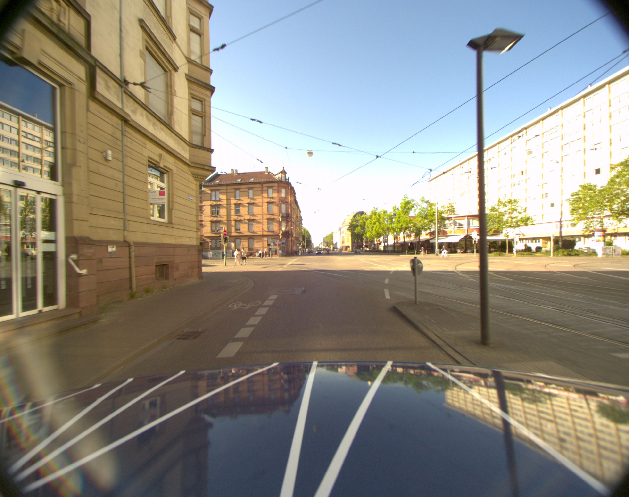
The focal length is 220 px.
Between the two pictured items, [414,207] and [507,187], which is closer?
[414,207]

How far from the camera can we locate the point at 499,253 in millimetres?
46721

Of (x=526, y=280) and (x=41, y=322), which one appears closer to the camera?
(x=41, y=322)

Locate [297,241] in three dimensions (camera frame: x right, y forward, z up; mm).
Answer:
(-5677, 68957, 2861)

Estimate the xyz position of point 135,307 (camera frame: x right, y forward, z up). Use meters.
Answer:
(-5.23, 6.42, -1.65)

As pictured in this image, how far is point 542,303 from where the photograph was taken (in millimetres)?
7411

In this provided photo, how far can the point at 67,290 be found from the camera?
4279 millimetres

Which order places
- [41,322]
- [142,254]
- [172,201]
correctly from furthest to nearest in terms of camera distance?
[172,201] > [142,254] > [41,322]

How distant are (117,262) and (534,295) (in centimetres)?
1445

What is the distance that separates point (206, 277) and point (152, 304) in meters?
6.32

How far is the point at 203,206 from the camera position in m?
51.2

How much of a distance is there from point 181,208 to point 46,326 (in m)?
6.57

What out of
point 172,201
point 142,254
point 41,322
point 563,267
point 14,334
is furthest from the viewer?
point 563,267

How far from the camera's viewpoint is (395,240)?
7733 centimetres

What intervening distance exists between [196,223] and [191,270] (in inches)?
89.5

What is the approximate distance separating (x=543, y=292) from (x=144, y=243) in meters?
15.6

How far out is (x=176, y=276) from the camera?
909 centimetres

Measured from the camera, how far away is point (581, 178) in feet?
173

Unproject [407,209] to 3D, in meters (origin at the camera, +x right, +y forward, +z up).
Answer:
(24.04, 58.20, 10.90)

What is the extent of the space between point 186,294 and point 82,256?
14.0 feet

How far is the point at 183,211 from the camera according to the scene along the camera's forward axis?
977 cm

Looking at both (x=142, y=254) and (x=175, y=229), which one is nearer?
(x=142, y=254)

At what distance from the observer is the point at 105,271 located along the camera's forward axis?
5882 mm
